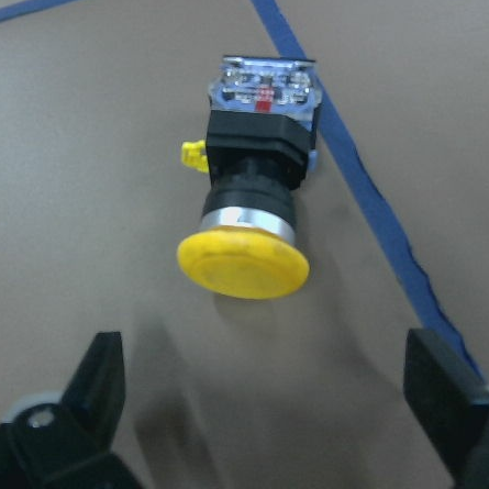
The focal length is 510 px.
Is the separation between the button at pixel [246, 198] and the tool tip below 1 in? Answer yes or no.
No.
